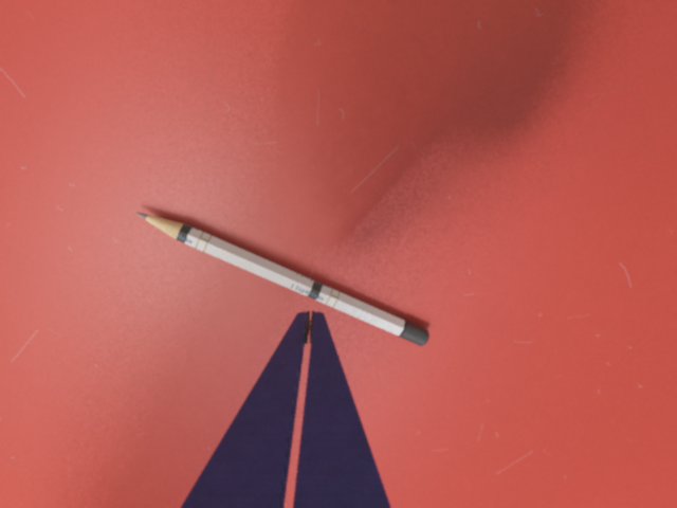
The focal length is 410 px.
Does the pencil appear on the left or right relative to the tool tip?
To grasp the pencil, the jaws have to slide left.
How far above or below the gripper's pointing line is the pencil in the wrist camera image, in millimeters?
In the gripper's frame, the pencil sits relative to its pointing line, up or down, at 2mm up.
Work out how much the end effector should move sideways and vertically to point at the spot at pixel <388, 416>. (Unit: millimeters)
You point straight at the spot at pixel <388, 416> after moving 36mm to the right and 83mm down.
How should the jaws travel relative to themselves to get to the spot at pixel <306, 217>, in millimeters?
To bring the fingertips to the spot at pixel <306, 217>, the gripper must move 3mm to the left, 27mm up and 34mm forward.
